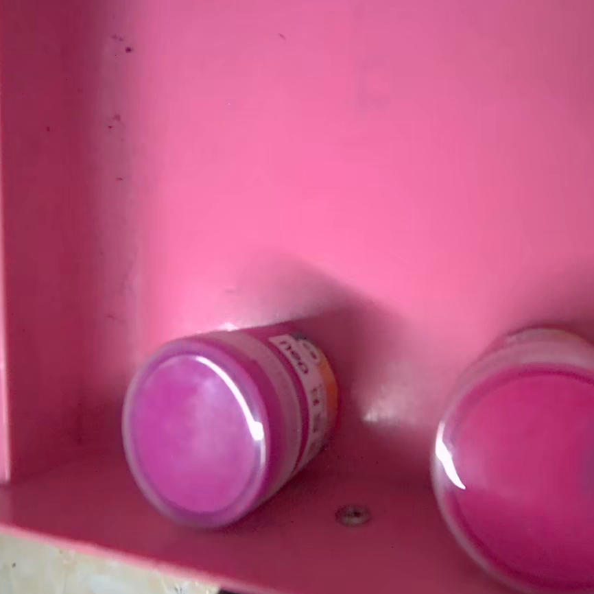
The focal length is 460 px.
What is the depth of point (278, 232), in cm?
10.3
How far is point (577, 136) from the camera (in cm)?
8.4
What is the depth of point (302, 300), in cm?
10.1
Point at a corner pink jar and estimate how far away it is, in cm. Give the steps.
Position in the image: (229, 413)
Endpoints: (163, 346), (285, 482)
Size in the image = √((285 − 163)² + (482 − 346)²) = 183 px
Physical size ≈ 3.0 cm
Distance from the camera = focal length × physical size / size in the image = 460 × 3.0 / 183 = 7.5 cm
